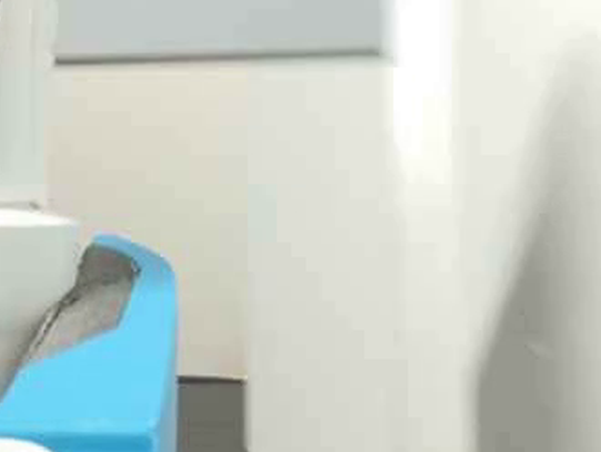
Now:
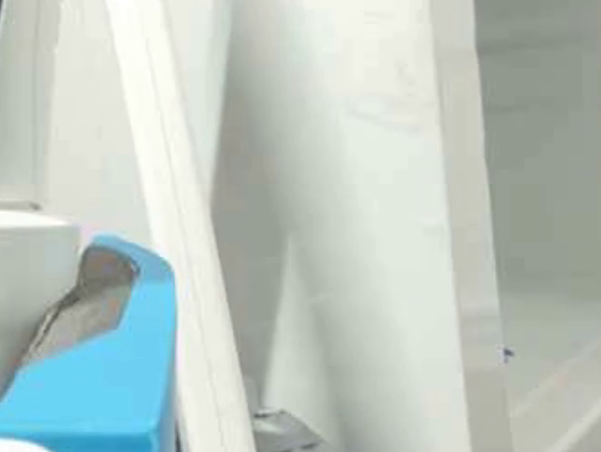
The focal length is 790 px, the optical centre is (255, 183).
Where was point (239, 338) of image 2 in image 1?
out of view
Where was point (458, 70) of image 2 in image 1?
out of view
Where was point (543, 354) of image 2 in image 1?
out of view
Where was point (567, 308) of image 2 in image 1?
out of view
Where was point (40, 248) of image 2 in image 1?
moved
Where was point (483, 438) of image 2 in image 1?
out of view
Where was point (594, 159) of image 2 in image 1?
out of view
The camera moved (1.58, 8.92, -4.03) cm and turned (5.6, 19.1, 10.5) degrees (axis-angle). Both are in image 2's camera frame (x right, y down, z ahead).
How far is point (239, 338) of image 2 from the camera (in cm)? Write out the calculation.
Match in image 1: out of view, so can't triangulate
Depth ≈ 38.1 cm
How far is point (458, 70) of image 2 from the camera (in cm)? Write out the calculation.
Match in image 1: out of view, so can't triangulate
Depth ≈ 28.9 cm
